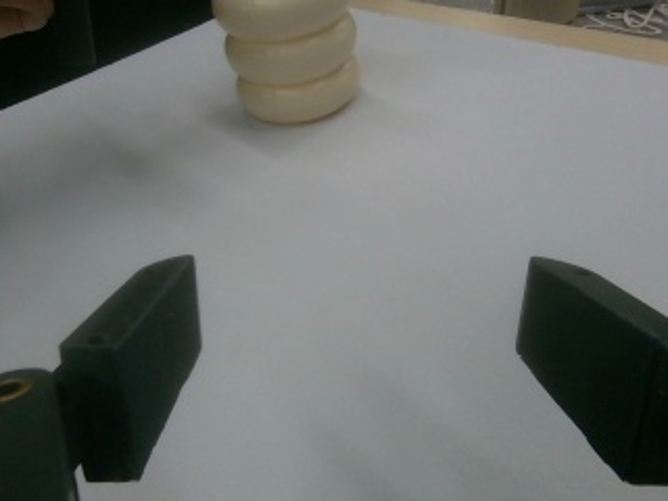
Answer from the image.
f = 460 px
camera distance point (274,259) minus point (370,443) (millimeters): 78
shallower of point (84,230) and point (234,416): point (234,416)
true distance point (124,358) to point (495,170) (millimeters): 267
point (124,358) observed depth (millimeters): 66
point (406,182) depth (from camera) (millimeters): 290
